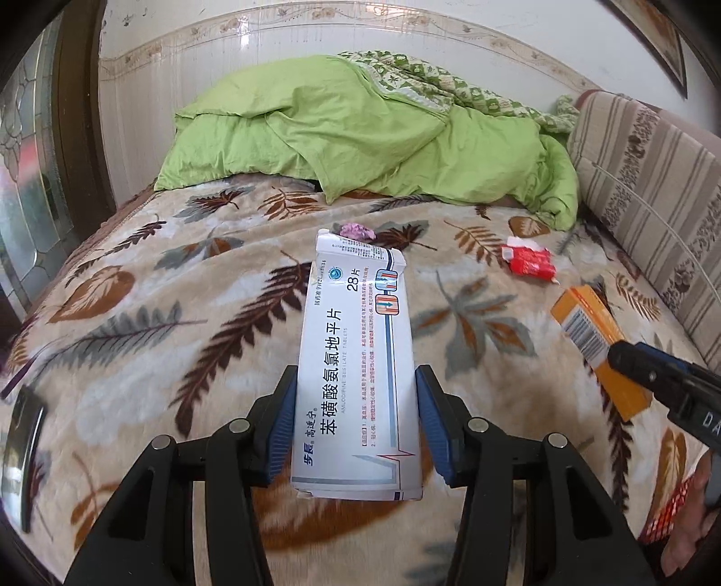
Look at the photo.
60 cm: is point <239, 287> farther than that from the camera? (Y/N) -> N
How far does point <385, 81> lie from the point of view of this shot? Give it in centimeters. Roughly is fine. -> Approx. 51 cm
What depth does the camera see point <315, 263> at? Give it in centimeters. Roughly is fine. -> Approx. 13 cm
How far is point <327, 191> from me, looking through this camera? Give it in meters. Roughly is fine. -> Approx. 0.48 m
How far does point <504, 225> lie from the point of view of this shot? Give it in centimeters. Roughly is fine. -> Approx. 49 cm
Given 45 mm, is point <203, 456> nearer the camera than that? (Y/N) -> N
